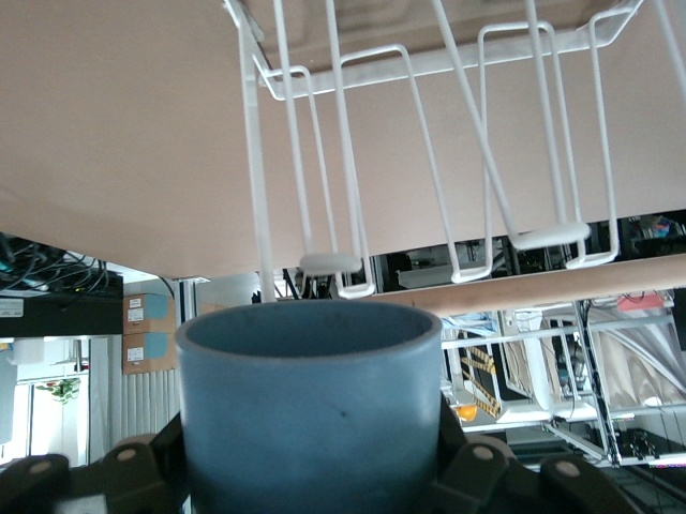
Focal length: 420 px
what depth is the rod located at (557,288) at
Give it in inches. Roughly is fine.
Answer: 7 in
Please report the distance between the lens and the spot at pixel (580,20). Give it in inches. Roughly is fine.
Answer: 10 in
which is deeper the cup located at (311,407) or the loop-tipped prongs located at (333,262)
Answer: The loop-tipped prongs
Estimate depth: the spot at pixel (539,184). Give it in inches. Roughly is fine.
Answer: 22 in
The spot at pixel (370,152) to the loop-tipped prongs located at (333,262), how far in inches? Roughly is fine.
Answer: 6 in
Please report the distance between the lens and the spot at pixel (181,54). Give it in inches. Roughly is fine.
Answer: 10 in
